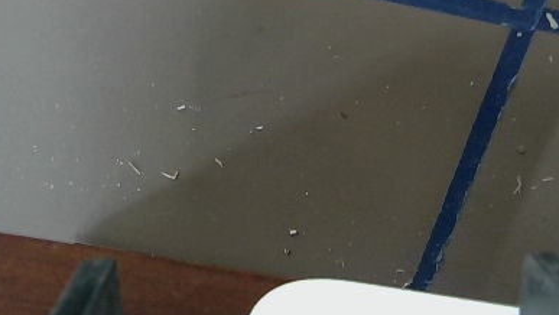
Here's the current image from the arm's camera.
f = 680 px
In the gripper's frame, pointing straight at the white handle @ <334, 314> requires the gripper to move down.
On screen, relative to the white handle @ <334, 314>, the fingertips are higher.
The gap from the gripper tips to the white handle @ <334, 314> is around 3 centimeters.
